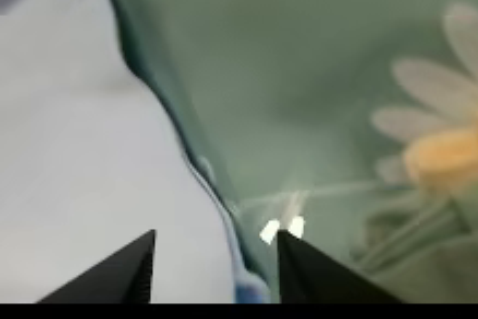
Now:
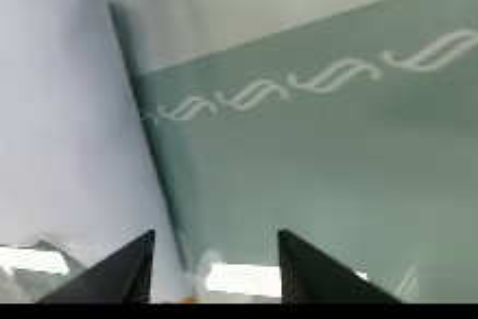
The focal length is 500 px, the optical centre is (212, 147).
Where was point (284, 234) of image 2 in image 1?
on the gripper
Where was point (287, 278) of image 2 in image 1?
on the gripper
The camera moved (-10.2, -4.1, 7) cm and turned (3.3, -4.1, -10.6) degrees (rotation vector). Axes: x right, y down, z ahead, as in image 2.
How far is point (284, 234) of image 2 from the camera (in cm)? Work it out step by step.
Match in image 1: it moves with the camera, so can't triangulate
Depth ≈ 18.9 cm
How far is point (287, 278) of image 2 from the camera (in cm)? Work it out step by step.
Match in image 1: it moves with the camera, so can't triangulate
Depth ≈ 18.0 cm
